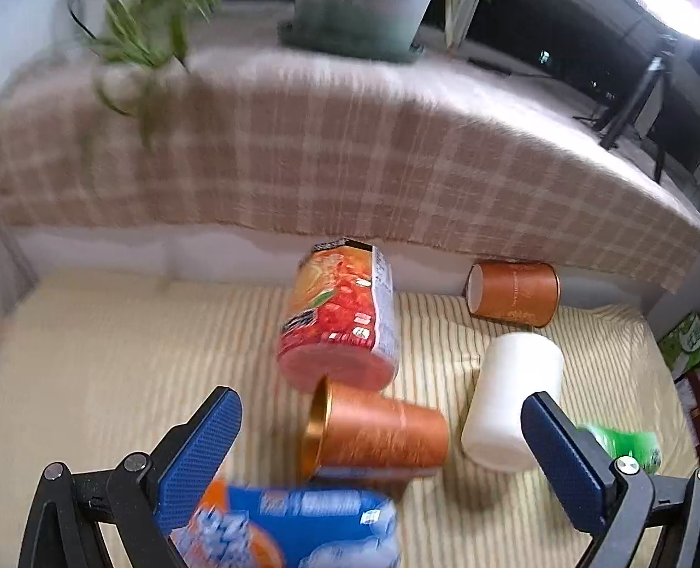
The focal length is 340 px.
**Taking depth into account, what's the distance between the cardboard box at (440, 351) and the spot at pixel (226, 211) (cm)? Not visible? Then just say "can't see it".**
can't see it

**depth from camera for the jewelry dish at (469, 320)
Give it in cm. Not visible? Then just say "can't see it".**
can't see it

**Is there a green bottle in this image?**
yes

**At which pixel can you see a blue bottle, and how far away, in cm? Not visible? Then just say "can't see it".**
(289, 533), 13.6cm

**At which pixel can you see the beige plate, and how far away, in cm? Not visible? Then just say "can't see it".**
can't see it

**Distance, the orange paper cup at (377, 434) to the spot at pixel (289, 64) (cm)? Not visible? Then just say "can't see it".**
I get 24.9cm.

